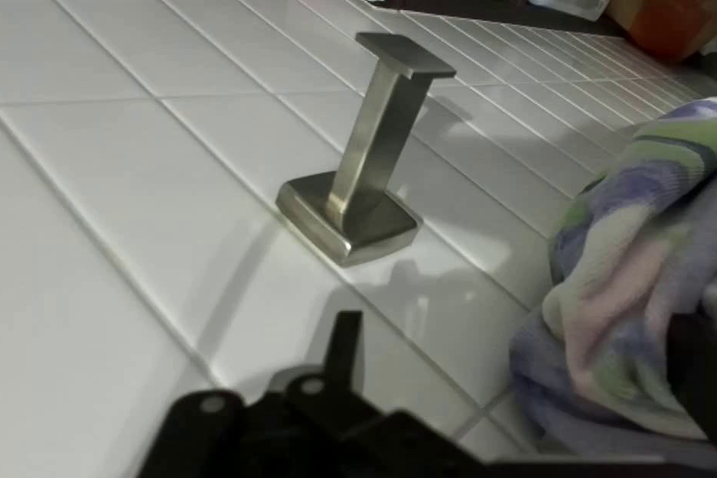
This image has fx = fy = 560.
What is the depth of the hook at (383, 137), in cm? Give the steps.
Actual size ~ 9.5 cm
Edge pixels: (326, 255), (427, 50)
Size in the image = sqrt((427 - 326)**2 + (255 - 50)**2) = 229 px
Depth = focal length * actual size / size in the image = 560 * 9.5 / 229 = 23.2 cm
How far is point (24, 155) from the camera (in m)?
0.224
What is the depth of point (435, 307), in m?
0.253
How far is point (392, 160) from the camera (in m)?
0.252
